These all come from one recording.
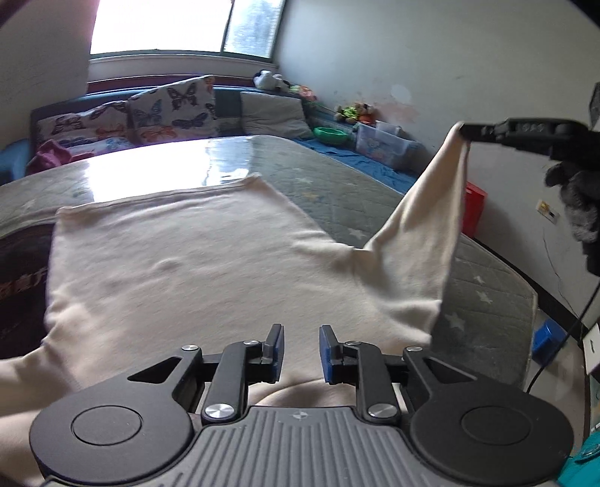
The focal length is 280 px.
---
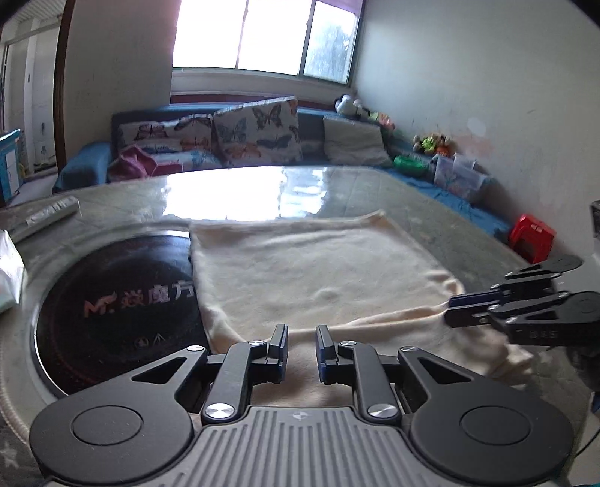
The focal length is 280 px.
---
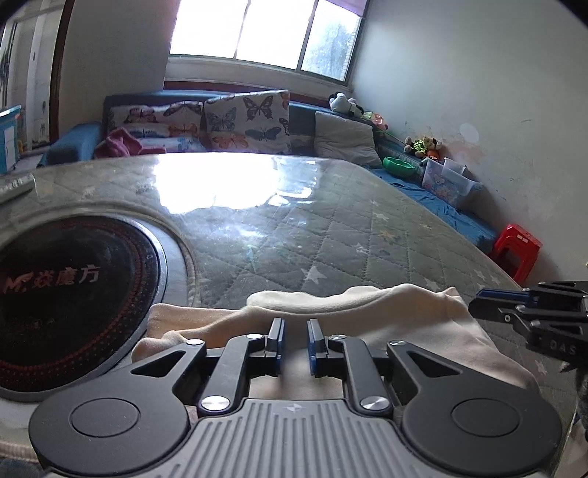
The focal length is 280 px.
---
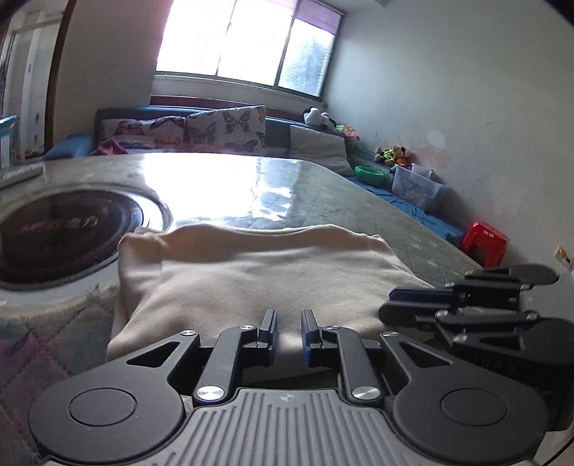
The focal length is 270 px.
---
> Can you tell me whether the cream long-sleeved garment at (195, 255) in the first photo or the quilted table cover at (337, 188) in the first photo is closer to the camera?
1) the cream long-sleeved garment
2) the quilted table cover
1
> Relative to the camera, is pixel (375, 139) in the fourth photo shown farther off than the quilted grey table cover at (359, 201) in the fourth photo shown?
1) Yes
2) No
1
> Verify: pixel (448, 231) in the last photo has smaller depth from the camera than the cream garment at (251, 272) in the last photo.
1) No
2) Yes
1
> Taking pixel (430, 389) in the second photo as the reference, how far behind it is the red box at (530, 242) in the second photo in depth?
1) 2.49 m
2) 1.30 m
2
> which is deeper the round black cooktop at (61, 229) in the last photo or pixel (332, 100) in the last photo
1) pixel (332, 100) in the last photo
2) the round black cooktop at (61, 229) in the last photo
1
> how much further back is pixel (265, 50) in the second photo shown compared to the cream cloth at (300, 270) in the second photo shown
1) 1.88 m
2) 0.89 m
1
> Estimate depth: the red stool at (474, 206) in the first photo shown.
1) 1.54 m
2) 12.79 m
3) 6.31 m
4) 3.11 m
1
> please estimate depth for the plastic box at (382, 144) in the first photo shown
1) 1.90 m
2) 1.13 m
1
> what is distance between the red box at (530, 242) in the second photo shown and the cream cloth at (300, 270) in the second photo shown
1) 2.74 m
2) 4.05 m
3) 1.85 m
3
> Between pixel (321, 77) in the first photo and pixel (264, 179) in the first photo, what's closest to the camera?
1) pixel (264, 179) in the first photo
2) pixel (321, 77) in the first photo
1
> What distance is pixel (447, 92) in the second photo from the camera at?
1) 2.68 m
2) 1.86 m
2
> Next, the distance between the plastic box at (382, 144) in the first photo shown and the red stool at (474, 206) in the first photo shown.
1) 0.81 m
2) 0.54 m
1
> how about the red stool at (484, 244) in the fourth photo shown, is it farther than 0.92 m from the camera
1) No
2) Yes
2
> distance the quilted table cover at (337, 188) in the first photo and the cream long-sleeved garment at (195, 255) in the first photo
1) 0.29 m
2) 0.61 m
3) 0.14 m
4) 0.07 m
1
